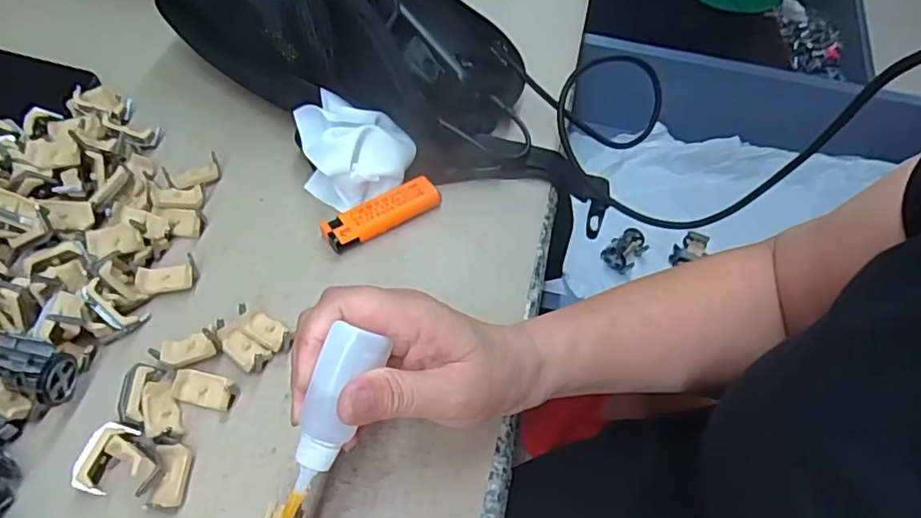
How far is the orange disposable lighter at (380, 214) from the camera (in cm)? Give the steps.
Edges: (326, 241), (437, 188)
Physical size ≈ 8.2 cm
Apparent size = √((437 − 326)² + (241 − 188)²) = 123 px
Focal length ≈ 590 px
Depth = focal length × physical size ÷ apparent size = 590 × 8.2 ÷ 123 = 39.3 cm
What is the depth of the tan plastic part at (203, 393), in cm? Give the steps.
Edges: (172, 381), (235, 398)
Physical size ≈ 3.6 cm
Apparent size = √((235 − 172)² + (398 − 381)²) = 65 px
Depth = focal length × physical size ÷ apparent size = 590 × 3.6 ÷ 65 = 32.7 cm
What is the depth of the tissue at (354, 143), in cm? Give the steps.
Edges: (338, 96), (338, 211)
Physical size ≈ 8.0 cm
Apparent size = 211 − 96 = 115 px
Depth = focal length × physical size ÷ apparent size = 590 × 8.0 ÷ 115 = 41.0 cm
